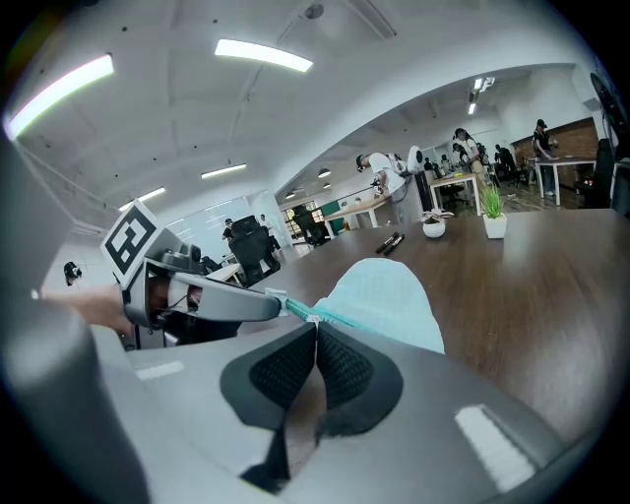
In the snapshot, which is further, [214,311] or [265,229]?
[265,229]

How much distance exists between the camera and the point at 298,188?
529.7 cm

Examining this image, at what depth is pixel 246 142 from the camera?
3473 mm

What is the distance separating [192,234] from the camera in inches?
137.77

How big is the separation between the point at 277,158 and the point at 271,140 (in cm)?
60.0

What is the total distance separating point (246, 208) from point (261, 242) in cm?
350.5

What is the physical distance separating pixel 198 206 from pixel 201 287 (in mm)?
5023

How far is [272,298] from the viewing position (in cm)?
13.4

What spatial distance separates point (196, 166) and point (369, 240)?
512.1cm

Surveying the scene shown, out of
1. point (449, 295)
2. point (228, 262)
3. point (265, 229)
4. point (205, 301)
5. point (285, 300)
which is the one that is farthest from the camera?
point (228, 262)

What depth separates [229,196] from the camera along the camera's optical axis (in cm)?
412.8

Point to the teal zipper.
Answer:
[325, 317]

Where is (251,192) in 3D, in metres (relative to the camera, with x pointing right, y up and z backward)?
(-2.211, 1.921, -4.544)

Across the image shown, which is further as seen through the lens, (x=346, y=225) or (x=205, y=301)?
(x=346, y=225)

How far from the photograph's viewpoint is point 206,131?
2356 millimetres

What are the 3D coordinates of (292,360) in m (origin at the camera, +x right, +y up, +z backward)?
(-0.015, -0.069, -0.079)

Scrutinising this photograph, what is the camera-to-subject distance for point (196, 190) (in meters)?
3.519

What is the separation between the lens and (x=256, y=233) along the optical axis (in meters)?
1.651
